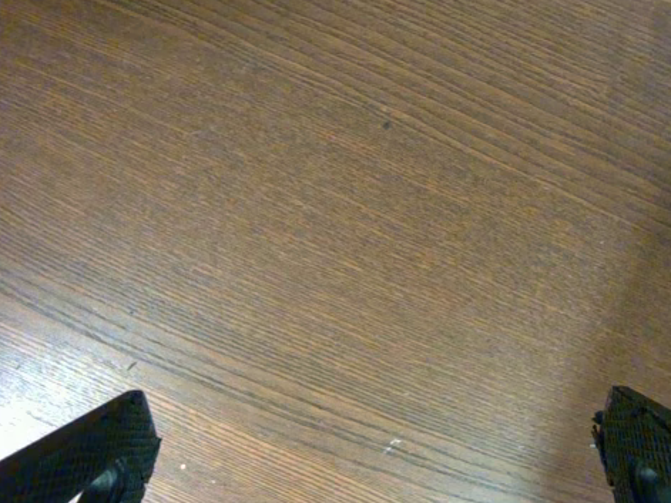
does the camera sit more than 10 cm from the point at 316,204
yes
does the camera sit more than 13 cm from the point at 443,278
yes
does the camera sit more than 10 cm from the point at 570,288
yes
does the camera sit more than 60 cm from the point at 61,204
no
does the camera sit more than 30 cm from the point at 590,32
no
